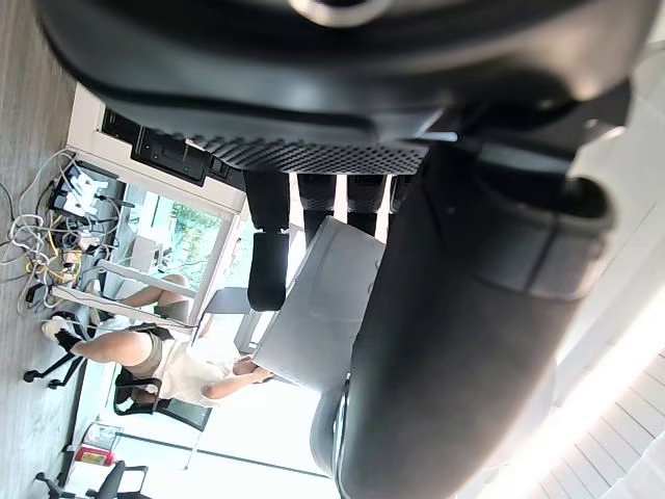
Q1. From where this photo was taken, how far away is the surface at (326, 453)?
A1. 3.9in.

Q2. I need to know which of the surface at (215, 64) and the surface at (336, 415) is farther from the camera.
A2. The surface at (336, 415).

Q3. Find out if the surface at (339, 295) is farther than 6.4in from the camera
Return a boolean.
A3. False

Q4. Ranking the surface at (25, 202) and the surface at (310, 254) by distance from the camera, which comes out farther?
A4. The surface at (25, 202).

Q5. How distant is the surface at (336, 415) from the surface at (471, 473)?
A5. 1.9in.

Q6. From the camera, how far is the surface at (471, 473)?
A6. 2.5in.

